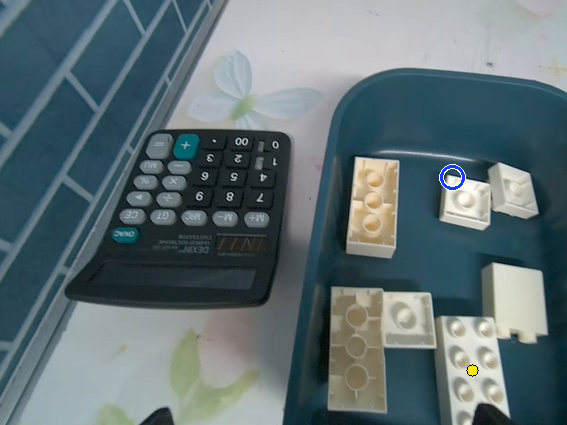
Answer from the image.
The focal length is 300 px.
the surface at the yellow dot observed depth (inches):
6.0
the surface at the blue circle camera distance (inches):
8.4
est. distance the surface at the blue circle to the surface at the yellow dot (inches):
4.9
